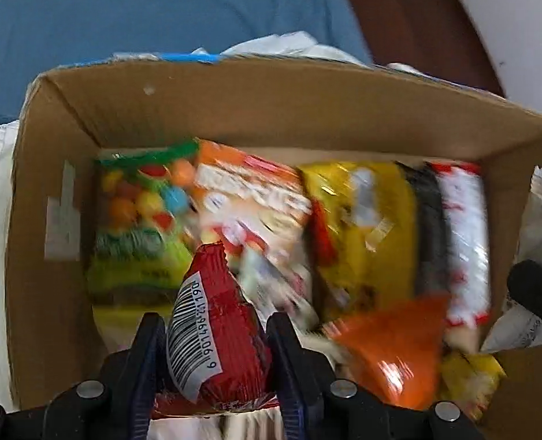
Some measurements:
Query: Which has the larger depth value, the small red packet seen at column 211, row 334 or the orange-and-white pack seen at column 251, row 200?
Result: the orange-and-white pack
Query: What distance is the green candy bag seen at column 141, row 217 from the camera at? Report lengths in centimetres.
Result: 18.1 cm
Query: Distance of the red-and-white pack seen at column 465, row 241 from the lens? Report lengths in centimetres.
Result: 24.1 cm
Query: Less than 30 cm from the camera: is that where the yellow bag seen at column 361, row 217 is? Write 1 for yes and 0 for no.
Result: 1
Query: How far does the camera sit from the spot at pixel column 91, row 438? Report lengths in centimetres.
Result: 5.7 cm
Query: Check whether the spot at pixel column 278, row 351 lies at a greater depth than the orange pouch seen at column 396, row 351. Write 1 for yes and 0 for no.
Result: 0
